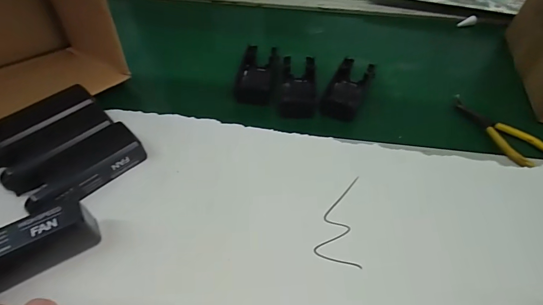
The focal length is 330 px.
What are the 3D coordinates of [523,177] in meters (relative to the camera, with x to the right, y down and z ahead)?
(0.246, 0.024, 0.319)

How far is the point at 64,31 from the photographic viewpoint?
432 millimetres

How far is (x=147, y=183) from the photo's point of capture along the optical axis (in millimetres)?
315

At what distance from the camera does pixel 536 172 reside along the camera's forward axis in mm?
319

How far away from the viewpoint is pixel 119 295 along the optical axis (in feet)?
0.85

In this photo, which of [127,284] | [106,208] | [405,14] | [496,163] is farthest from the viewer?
[405,14]

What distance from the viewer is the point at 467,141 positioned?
37.5 centimetres

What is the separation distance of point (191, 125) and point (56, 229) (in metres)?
0.16

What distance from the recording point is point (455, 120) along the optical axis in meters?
0.39

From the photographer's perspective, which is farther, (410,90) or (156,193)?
(410,90)

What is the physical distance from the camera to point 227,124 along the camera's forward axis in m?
0.35

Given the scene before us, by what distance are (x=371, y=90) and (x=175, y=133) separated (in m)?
0.26

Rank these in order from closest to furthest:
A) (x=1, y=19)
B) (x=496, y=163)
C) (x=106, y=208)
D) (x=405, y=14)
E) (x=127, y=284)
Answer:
(x=127, y=284) → (x=106, y=208) → (x=496, y=163) → (x=1, y=19) → (x=405, y=14)

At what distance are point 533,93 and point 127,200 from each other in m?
0.49

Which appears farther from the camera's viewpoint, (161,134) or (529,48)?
(529,48)

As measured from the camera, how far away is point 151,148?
0.34 meters

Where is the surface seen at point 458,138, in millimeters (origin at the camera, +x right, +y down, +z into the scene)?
(216, -16, 377)

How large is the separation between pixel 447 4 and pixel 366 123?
0.32m

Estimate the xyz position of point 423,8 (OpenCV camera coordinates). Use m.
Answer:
(0.259, -0.246, 0.558)

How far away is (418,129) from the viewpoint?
387mm

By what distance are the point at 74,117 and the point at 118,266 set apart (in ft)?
0.54

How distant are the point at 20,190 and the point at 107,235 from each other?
8.9cm

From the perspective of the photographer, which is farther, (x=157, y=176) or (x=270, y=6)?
(x=270, y=6)
